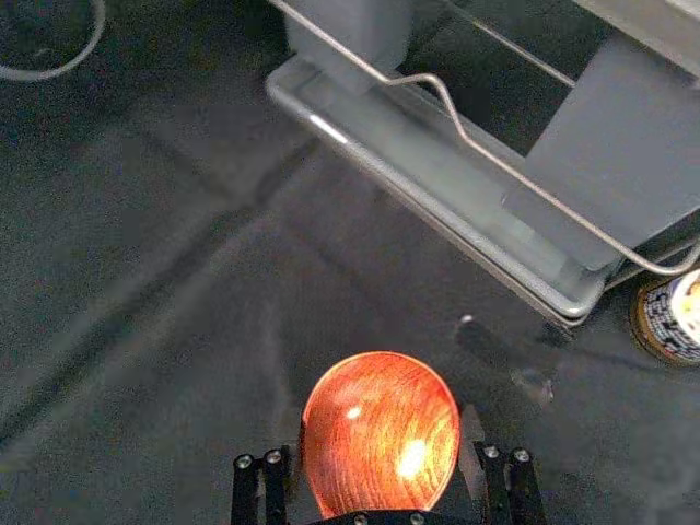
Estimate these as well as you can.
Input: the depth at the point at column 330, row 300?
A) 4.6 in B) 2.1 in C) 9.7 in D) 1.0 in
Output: C) 9.7 in
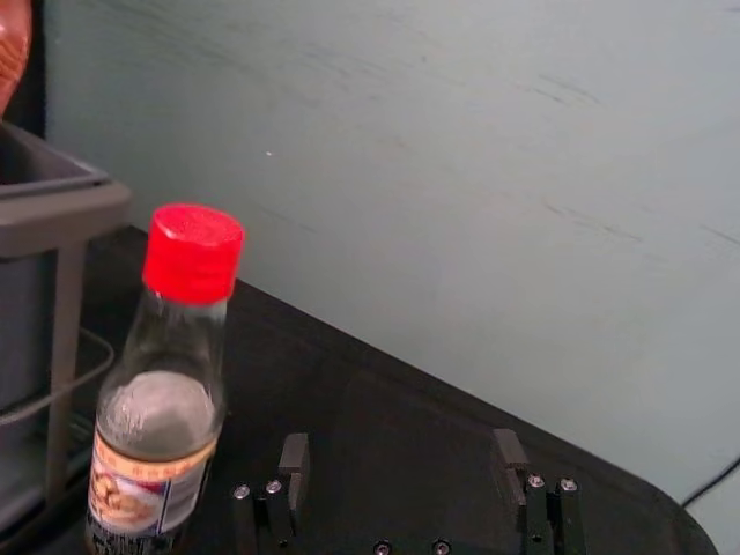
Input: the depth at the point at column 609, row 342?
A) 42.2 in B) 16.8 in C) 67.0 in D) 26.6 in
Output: D) 26.6 in
